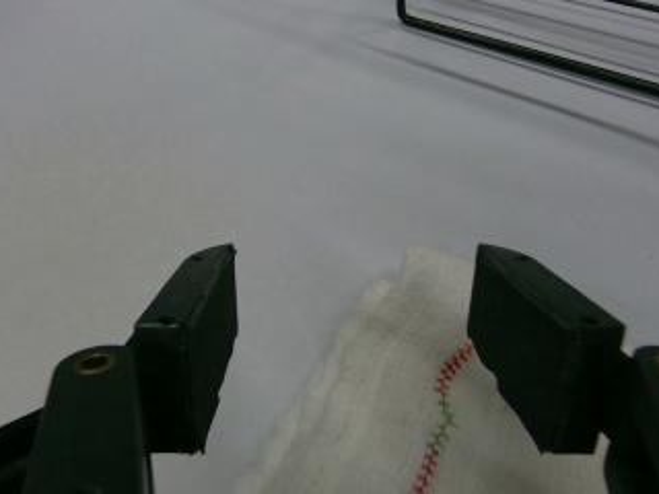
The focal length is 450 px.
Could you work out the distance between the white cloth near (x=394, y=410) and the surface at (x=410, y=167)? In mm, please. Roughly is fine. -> ~94mm.
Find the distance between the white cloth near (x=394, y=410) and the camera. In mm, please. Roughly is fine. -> ~127mm.
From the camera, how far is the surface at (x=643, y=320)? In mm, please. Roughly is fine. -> ~136mm.
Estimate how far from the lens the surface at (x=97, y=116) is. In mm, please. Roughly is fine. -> ~217mm.
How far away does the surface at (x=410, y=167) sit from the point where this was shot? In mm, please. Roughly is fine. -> ~178mm.
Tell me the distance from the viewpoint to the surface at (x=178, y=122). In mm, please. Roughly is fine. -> ~208mm.
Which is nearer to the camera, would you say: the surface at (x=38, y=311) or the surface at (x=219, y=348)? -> The surface at (x=219, y=348).
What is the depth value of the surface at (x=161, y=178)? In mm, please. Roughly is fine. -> ~190mm.
